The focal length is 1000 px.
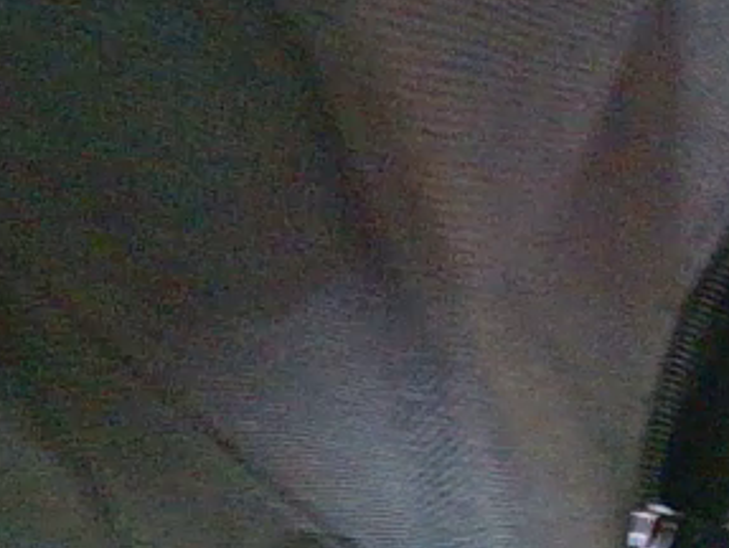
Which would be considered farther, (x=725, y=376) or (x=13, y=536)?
(x=725, y=376)

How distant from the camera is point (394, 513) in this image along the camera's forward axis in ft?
0.496

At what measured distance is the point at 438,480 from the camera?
0.479 feet

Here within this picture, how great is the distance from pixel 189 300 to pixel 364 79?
3.9cm

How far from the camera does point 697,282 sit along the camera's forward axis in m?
0.167

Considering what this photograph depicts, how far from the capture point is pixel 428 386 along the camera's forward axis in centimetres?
13.9

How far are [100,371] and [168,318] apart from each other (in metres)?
0.011

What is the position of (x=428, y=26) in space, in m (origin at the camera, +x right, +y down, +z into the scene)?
(0.008, -0.029, 0.117)

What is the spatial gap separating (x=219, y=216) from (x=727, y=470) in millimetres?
100

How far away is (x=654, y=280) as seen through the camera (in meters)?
0.161

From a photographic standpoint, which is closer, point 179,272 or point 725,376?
point 179,272

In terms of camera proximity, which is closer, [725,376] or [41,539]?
[41,539]

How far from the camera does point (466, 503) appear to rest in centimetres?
14.7

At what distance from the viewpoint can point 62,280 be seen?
13.0 centimetres

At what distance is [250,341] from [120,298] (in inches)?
0.70

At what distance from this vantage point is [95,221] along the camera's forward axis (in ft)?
0.419

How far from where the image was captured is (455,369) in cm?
13.6

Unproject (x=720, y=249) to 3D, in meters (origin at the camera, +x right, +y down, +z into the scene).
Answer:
(0.062, -0.004, 0.168)

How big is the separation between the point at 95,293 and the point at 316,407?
3.4 centimetres

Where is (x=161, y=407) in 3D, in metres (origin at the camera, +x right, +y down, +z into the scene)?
(-0.028, 0.018, 0.139)

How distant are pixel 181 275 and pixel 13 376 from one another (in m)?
0.024
